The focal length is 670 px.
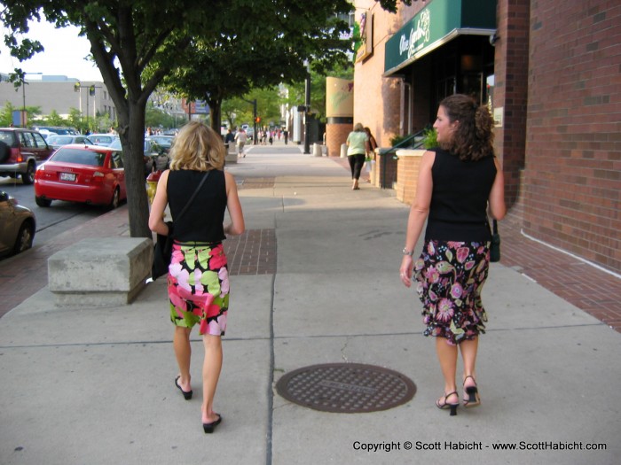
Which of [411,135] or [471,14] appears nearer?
[471,14]

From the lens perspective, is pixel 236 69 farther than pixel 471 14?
Yes

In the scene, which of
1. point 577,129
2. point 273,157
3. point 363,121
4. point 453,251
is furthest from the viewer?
point 273,157

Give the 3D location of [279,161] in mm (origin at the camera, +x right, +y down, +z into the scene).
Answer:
(-1469, -3406, 32344)

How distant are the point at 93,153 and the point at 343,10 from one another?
25.4ft

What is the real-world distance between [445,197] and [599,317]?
2.75 metres

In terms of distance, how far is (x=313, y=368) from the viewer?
4742 millimetres

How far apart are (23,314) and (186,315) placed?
305 centimetres

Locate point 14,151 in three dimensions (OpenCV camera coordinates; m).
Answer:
(-9.43, -2.60, 21.47)

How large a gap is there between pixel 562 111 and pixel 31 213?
794cm

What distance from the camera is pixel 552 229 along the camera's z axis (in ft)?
28.2

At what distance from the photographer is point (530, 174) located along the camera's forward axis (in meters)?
9.30

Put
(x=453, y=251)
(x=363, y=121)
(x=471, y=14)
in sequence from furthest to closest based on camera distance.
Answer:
(x=363, y=121), (x=471, y=14), (x=453, y=251)

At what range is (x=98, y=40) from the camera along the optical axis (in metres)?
8.03

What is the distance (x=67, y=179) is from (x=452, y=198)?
13.1m

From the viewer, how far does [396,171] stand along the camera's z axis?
17156 millimetres

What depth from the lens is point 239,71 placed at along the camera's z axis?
2092 cm

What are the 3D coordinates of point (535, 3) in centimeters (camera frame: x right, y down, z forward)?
(308, -315, 924)

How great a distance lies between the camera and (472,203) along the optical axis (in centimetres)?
378

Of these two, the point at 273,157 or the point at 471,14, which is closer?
the point at 471,14

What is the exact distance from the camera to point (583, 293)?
645cm

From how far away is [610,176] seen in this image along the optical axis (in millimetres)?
7168

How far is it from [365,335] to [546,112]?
4876 mm
